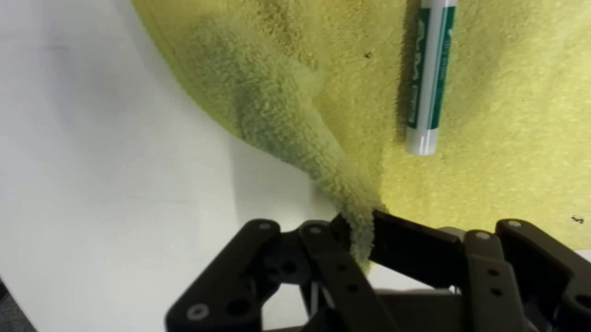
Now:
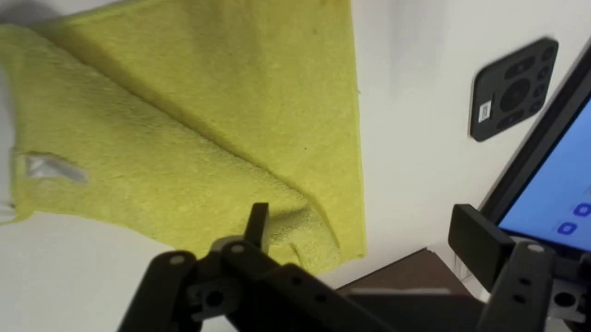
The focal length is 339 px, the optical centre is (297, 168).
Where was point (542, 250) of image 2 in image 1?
on the gripper
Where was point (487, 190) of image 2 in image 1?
out of view
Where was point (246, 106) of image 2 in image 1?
out of view
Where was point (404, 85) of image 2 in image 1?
out of view
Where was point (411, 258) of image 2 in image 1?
out of view
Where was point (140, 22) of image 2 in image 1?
out of view
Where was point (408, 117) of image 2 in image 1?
out of view
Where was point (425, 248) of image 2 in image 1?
out of view
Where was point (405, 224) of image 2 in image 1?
out of view
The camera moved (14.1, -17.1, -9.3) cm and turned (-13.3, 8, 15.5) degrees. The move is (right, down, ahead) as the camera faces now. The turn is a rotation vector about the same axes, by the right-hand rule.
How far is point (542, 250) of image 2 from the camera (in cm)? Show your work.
Match in image 1: it moves with the camera, so can't triangulate
Depth: about 11.5 cm
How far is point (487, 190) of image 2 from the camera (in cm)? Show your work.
Match in image 1: out of view, so can't triangulate
Depth: about 43.6 cm
